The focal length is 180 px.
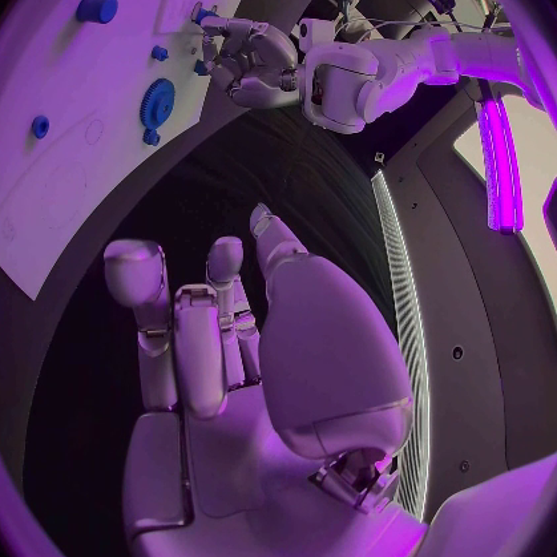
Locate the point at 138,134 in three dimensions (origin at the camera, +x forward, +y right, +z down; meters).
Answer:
(0.175, -0.196, -0.163)

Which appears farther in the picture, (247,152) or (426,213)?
(426,213)

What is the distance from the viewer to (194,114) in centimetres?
28.6

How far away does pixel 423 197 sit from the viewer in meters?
1.620

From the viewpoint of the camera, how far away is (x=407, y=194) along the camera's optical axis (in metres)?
1.857

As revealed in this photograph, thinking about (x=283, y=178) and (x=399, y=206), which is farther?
(x=399, y=206)

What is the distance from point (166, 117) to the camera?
188mm

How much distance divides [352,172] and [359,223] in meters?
0.919

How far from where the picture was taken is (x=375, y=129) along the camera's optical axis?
7.211 feet

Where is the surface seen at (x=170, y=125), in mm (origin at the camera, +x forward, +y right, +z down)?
(234, -186, -214)

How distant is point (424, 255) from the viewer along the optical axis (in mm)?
1397

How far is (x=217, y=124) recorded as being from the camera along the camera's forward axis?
0.434 meters

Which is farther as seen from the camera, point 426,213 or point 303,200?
point 426,213

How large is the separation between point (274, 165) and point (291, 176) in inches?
5.76

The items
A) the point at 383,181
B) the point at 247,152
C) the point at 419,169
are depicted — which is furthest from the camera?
the point at 383,181

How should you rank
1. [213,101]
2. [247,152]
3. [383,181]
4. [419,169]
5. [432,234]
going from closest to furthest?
[213,101] < [247,152] < [432,234] < [419,169] < [383,181]

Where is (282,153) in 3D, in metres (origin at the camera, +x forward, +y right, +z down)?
(1.240, 0.032, -0.763)

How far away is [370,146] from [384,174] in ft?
1.394

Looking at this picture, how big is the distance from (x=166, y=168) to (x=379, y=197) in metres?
2.720

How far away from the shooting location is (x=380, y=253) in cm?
166.3

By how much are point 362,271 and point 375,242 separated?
0.570 m

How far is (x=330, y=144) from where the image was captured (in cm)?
204.4

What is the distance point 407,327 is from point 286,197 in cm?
128.5
